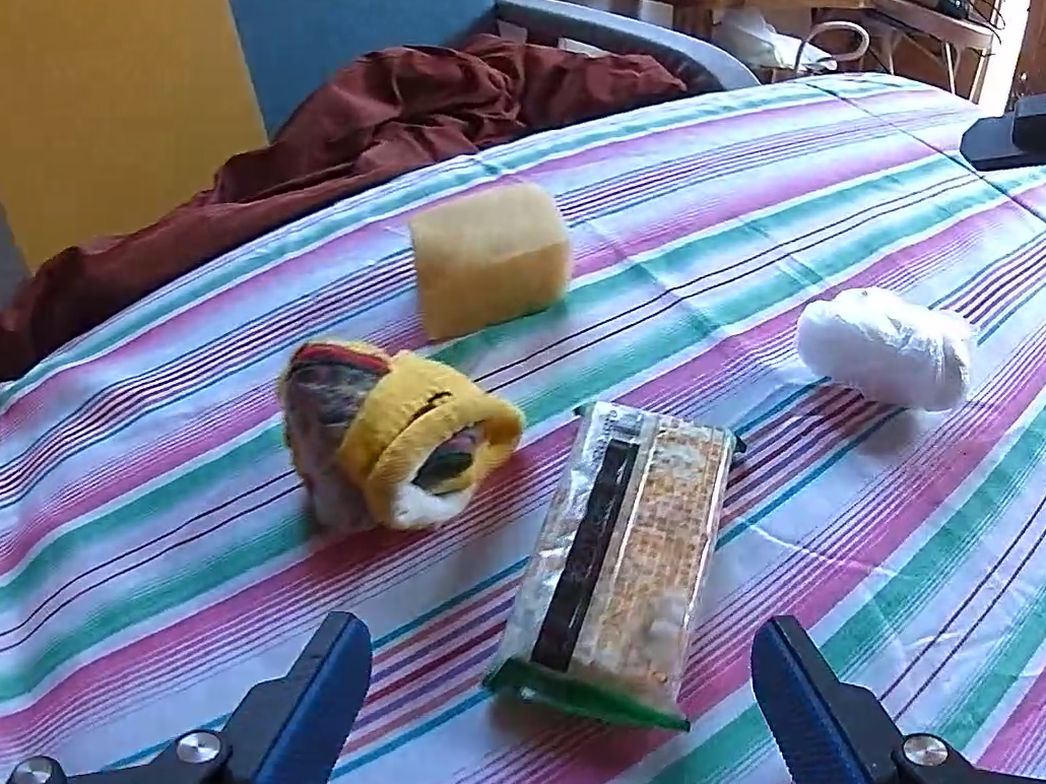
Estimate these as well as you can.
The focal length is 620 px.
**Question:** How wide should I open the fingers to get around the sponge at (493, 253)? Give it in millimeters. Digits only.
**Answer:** 64

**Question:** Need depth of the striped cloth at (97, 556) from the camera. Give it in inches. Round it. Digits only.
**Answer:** 7

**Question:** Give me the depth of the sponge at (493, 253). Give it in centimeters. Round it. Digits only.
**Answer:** 24

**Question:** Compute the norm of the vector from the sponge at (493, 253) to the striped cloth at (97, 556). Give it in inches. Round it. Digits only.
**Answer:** 8

